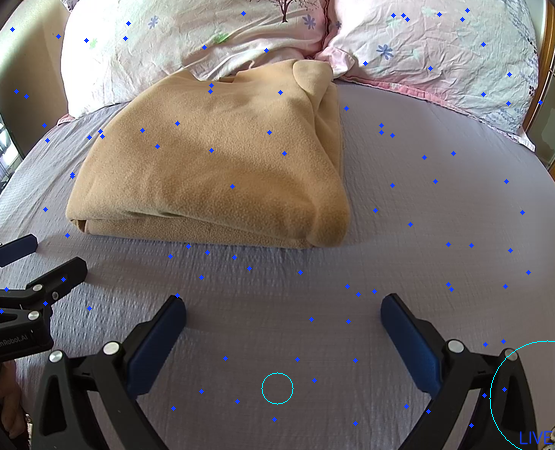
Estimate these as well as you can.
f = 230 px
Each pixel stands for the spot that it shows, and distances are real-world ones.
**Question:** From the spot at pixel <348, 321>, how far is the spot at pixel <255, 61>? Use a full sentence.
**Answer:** The distance of the spot at pixel <348, 321> from the spot at pixel <255, 61> is about 33.9cm.

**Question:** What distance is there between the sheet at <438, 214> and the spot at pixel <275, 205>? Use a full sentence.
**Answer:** In the real scene, the sheet at <438, 214> and the spot at pixel <275, 205> are separated by 13.7cm, point to point.

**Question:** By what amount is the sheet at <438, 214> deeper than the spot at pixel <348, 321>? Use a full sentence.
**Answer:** The sheet at <438, 214> sits deeper in the scene than the spot at pixel <348, 321>, by 4.2cm.

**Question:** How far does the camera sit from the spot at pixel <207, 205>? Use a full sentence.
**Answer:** The spot at pixel <207, 205> sits 10.6cm from the camera.

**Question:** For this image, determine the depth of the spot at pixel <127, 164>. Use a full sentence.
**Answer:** The estimated depth of the spot at pixel <127, 164> from the camera is 11.9cm.

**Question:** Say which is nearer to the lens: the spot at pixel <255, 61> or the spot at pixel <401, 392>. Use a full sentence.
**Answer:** When the spot at pixel <255, 61> and the spot at pixel <401, 392> are compared by distance to the camera, the closer is the spot at pixel <401, 392>.

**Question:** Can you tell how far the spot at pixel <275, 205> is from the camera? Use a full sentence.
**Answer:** The spot at pixel <275, 205> lies at roughly 10.3cm from the camera.

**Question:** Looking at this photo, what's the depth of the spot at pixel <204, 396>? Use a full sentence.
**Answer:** The spot at pixel <204, 396> sits 8.7cm from the camera.

